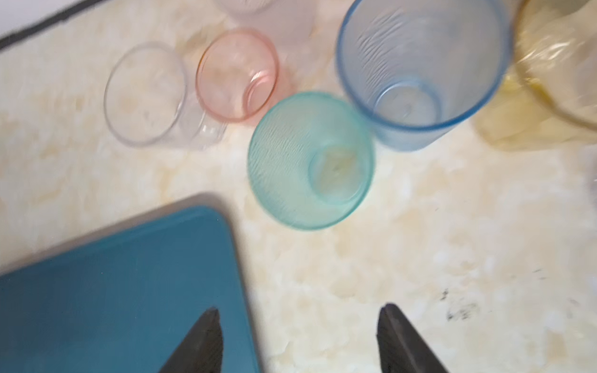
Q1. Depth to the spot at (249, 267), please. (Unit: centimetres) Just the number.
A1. 32.3

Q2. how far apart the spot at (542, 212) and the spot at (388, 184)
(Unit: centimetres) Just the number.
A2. 11.9

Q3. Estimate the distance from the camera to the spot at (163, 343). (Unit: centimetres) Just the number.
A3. 33.9

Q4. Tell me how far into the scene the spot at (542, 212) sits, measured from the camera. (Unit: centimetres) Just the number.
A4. 25.6

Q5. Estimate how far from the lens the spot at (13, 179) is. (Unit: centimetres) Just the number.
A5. 41.7

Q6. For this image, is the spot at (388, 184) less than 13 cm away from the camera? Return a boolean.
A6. False

